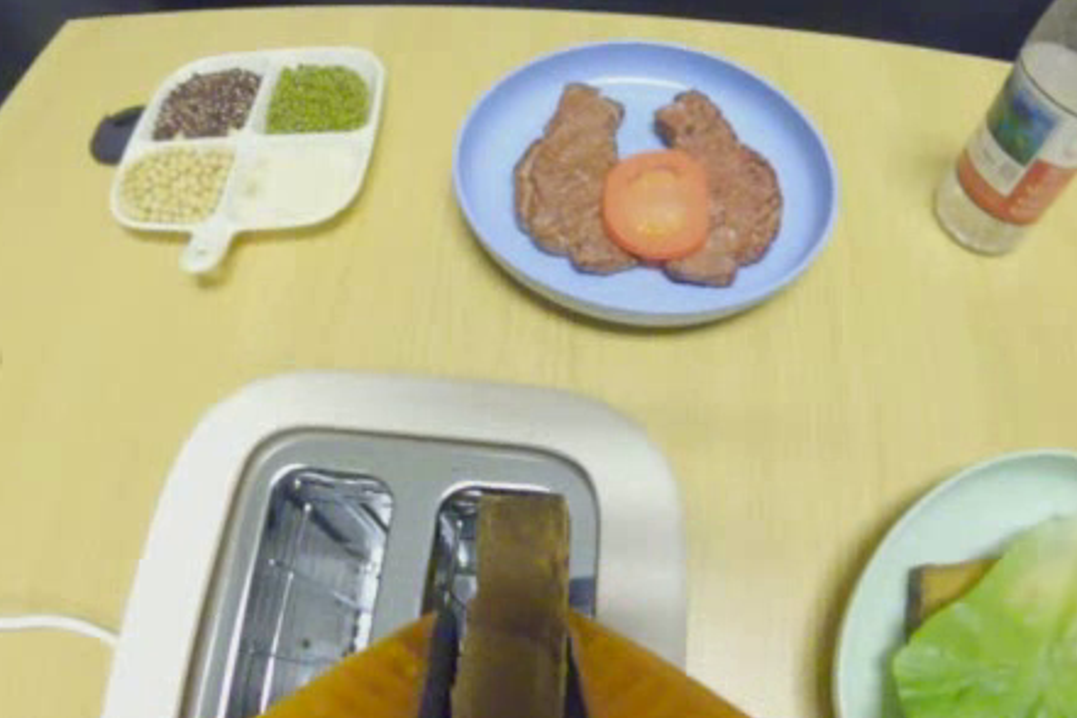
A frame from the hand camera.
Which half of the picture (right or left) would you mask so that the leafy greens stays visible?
left
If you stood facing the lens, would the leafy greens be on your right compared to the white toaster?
no
